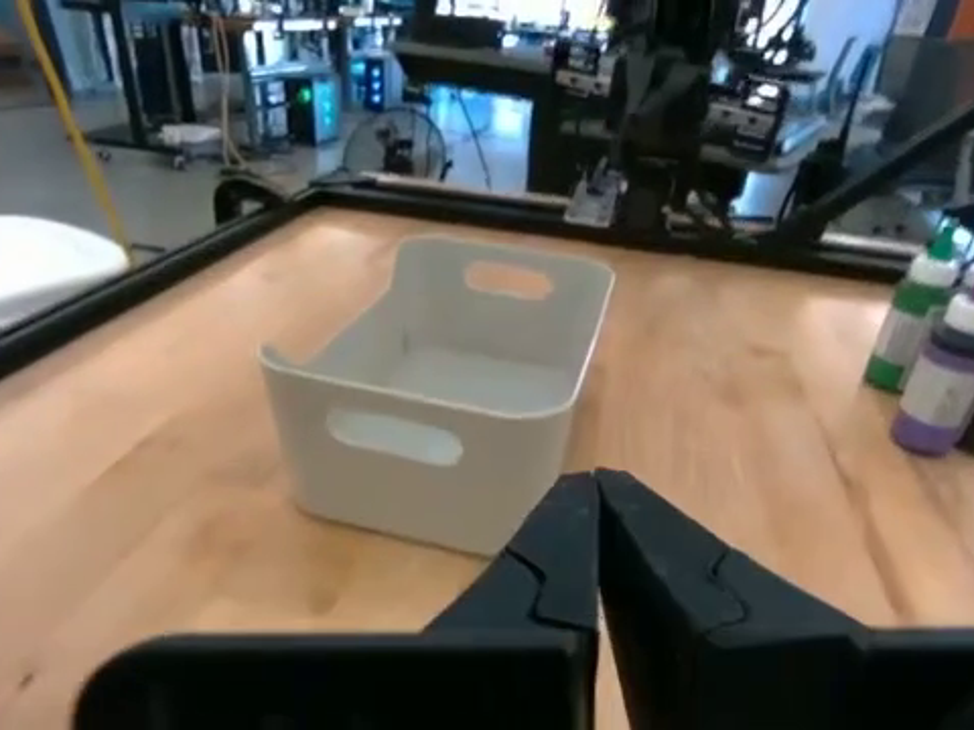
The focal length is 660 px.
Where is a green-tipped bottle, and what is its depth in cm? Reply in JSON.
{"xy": [924, 290], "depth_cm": 43.7}
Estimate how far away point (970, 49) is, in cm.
302.6
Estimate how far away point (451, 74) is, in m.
1.28
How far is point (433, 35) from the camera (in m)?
1.31
